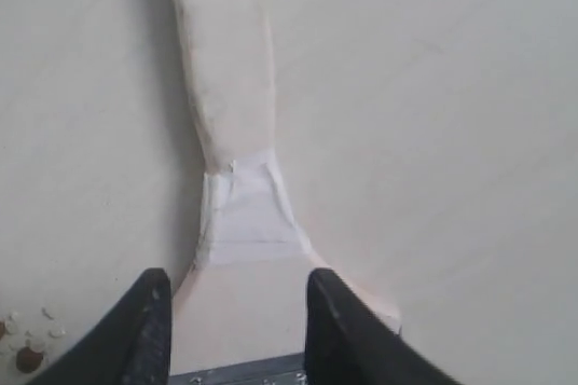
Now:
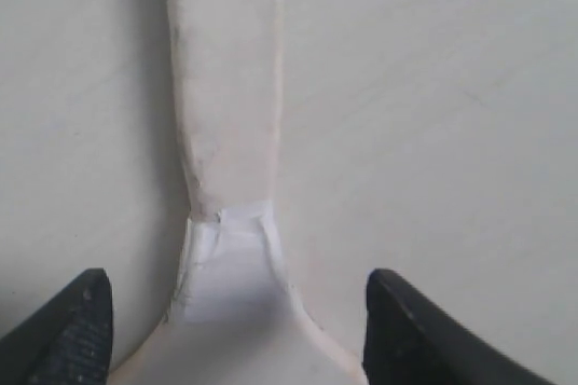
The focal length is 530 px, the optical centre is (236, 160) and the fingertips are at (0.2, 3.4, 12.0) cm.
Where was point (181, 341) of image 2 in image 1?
[210, 284]
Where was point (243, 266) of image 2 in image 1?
[256, 208]
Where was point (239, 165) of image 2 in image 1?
[244, 119]
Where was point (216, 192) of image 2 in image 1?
[227, 145]
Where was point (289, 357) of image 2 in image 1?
[303, 289]
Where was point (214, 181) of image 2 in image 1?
[224, 136]
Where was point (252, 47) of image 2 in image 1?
[245, 17]
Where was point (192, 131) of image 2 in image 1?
[202, 94]
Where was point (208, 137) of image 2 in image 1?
[216, 97]
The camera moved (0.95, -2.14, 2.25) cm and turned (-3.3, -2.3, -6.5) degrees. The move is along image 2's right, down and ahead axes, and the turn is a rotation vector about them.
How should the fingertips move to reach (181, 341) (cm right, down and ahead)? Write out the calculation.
Match in image 1: (210, 284)
Lens distortion: small
With the camera's turn undone = (210, 284) rotated by (3.3, 2.3, 6.5) degrees = (219, 250)
Disparity in y = 250 - 341 = -91 px
Pixels from centre = 250 - 160 = 90 px
Depth = (focal length · move down - pixels from centre · move ahead) / disparity = (530 · (-2.14) - 90 · 2.25) / (-91) = (-1134.2 - 202.5) / (-91) = -1336.7 / (-91) = 14.7 cm
Right of the camera = (x - centre x) · depth / focal length = (181 - 236) · 14.7 / 530 = -1.5 cm
Down from the camera = (y - centre y) · depth / focal length = (341 - 160) · 14.7 / 530 = 5.0 cm
From the fingertips = (right, down, depth) - fingertips = (-1.5, 5.0, 14.7) - (0.2, 3.4, 12.0) = (-1.7, 1.6, 2.7) cm
Between the fingers? no
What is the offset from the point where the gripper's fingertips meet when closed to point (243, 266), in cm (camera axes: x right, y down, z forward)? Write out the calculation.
Match in image 1: (256, 208)
Lens distortion: small
With the camera's turn undone = (256, 208) rotated by (3.3, 2.3, 6.5) degrees = (273, 181)
Disparity in y = 181 - 266 = -85 px
Pixels from centre = 181 - 160 = 21 px
Depth = (focal length · move down - pixels from centre · move ahead) / disparity = (530 · (-2.14) - 21 · 2.25) / (-85) = (-1134.2 - 47.25) / (-85) = -1181.45 / (-85) = 13.9 cm
Right of the camera = (x - centre x) · depth / focal length = (243 - 236) · 13.9 / 530 = 0.2 cm
Down from the camera = (y - centre y) · depth / focal length = (266 - 160) · 13.9 / 530 = 2.8 cm
From the fingertips = (right, down, depth) - fingertips = (0.2, 2.8, 13.9) - (0.2, 3.4, 12.0) = (0.0, -0.6, 1.9) cm
Between the fingers? no
